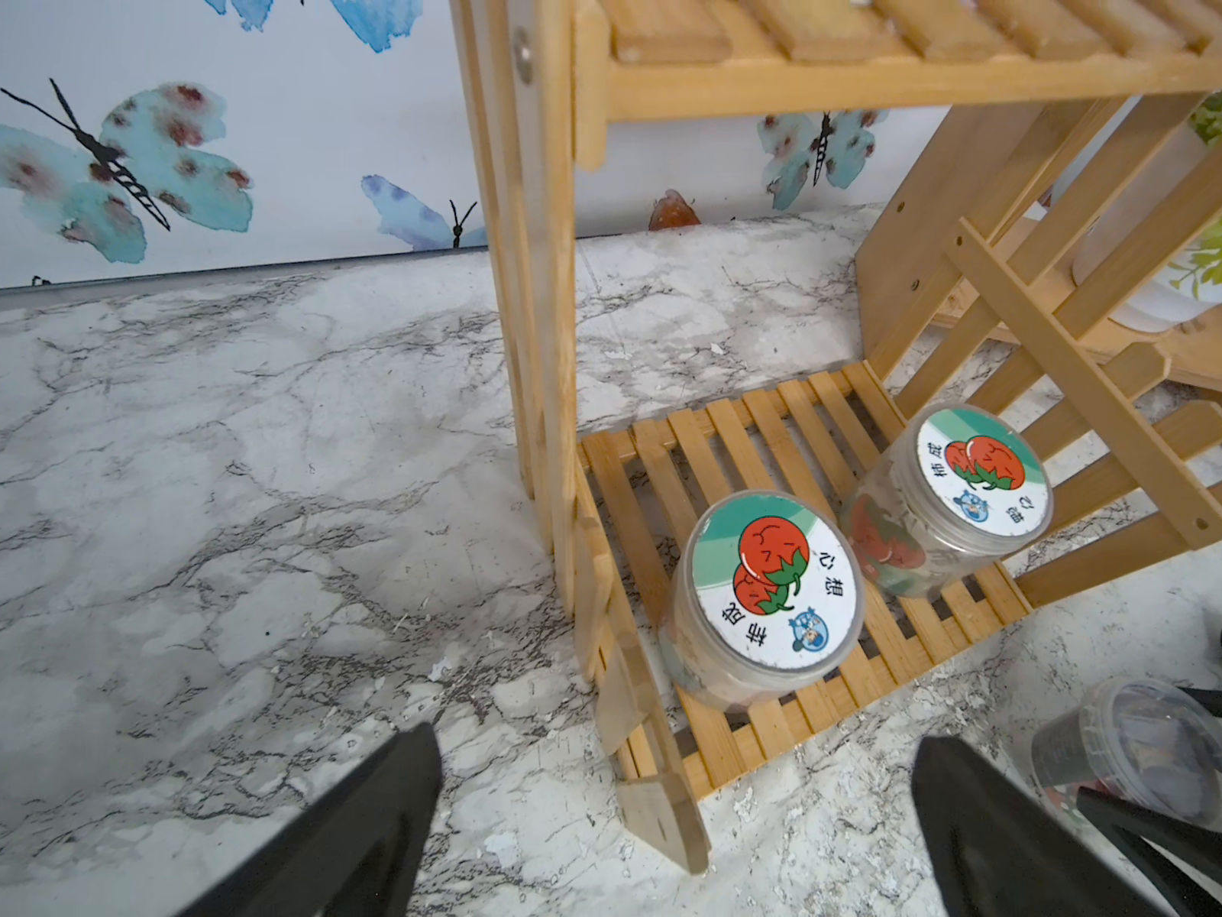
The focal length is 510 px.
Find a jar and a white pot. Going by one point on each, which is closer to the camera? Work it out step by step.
Jar: pixel (761, 625), depth ≈ 21.3 cm
White pot: pixel (1158, 307), depth ≈ 38.8 cm
Depths: 21.3 < 38.8
Closer to the camera: jar
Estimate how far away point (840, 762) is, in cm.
29.7
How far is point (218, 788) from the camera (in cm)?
24.1
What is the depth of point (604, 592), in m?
0.162
